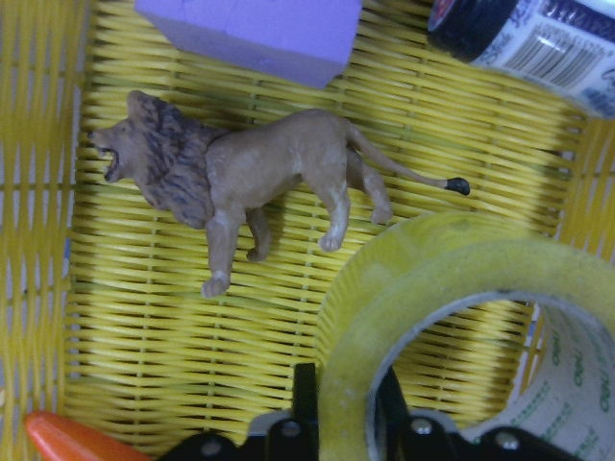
Please report the distance between the lens and the spot at pixel (484, 171). Answer: 19.7 cm from the camera.
Please report the distance between the lens and the spot at pixel (220, 83). Answer: 18.1 cm from the camera.
Please report the distance between the lens and the tape located at (432, 289). Answer: 11.9 cm from the camera.
